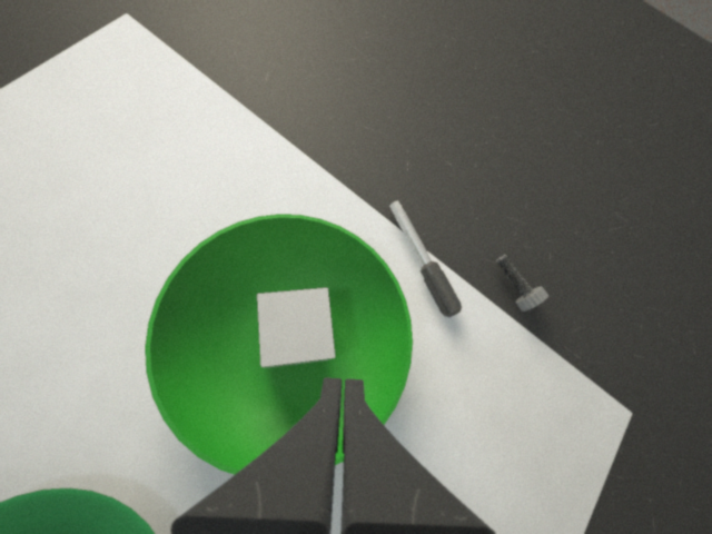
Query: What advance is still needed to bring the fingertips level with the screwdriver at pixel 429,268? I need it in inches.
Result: About 5.7 in
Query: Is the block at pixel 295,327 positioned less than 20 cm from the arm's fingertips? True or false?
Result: True
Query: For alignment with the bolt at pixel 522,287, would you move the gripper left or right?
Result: Right
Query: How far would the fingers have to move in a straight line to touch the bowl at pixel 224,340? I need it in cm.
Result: About 14.0 cm
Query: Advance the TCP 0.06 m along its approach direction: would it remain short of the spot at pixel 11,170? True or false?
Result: True
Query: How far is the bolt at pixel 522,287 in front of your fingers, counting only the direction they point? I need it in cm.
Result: About 15.2 cm
